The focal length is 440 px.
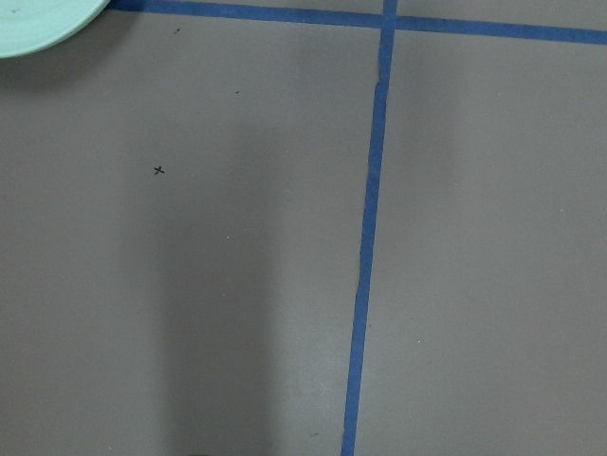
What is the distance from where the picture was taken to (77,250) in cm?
34.8

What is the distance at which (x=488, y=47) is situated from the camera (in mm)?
329

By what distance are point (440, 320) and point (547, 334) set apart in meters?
0.083

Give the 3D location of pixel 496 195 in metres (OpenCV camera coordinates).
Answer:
(0.146, -0.024, 0.335)

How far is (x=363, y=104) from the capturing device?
0.334m

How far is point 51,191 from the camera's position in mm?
346

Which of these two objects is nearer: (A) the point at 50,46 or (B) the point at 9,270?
(A) the point at 50,46

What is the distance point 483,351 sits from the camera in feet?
1.124

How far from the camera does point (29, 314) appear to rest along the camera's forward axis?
352 millimetres

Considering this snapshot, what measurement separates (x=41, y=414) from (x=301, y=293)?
0.236 m

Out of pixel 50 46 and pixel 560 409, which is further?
pixel 560 409

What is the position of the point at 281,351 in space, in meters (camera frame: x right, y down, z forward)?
(-0.019, 0.099, 0.348)

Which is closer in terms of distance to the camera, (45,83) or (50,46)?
(50,46)

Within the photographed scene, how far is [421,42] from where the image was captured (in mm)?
330

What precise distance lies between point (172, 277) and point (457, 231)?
0.226 metres

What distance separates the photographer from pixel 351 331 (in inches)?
13.58

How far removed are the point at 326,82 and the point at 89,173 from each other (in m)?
0.198

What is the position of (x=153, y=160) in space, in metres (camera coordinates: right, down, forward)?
(-0.118, -0.052, 0.342)

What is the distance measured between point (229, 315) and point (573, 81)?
1.041 ft

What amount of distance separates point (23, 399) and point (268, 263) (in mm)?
231

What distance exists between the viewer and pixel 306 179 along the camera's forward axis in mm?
339
